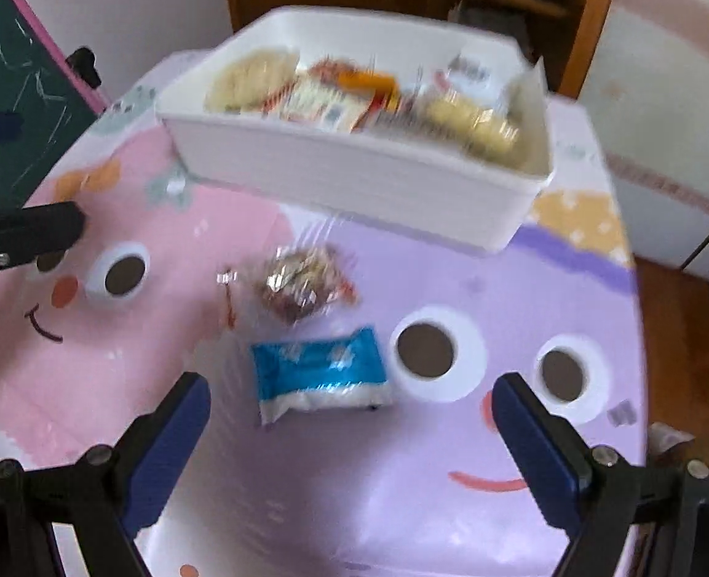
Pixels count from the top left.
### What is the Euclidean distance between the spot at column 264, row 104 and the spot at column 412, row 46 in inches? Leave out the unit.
7.8

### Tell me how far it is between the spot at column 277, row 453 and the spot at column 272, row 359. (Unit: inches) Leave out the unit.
2.3

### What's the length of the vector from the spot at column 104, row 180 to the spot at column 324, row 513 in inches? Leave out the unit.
15.2

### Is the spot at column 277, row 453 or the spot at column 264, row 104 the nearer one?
spot at column 277, row 453

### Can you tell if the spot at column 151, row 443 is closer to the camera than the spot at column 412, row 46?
yes

